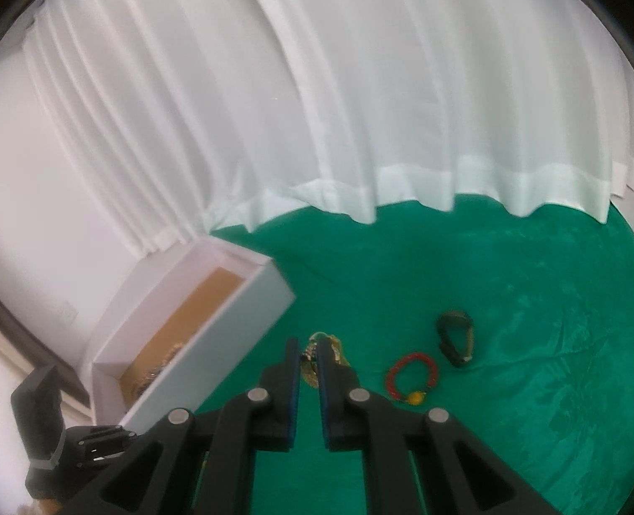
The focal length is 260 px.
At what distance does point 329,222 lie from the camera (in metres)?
0.610

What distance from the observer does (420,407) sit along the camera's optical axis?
0.823 feet

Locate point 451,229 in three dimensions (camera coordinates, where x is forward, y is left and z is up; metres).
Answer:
(0.441, -0.255, 0.056)

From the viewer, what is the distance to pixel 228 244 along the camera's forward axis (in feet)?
1.703

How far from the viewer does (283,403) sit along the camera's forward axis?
74mm

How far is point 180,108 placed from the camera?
52.0 cm

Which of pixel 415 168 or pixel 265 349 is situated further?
pixel 415 168

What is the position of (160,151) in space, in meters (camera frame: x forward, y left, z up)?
(0.685, 0.508, 0.361)

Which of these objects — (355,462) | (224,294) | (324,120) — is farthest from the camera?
(224,294)

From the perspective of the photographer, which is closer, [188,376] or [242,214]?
[188,376]

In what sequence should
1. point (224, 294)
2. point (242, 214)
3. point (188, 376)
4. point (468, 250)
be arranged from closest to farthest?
point (188, 376) → point (468, 250) → point (224, 294) → point (242, 214)

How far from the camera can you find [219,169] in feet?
2.068

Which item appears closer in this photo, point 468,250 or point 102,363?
point 468,250

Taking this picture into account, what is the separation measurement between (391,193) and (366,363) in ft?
1.266

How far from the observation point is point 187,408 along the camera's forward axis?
342 mm

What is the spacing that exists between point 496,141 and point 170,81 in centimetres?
75.3

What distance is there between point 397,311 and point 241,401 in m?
0.335

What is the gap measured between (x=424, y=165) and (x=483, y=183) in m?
0.143

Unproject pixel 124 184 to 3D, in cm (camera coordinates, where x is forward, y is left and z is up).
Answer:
(79.1, 76.2, 31.1)

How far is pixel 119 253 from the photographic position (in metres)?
1.002

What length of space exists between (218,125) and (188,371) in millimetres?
565

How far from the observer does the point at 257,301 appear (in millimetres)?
412

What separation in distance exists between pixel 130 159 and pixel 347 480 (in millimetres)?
1054
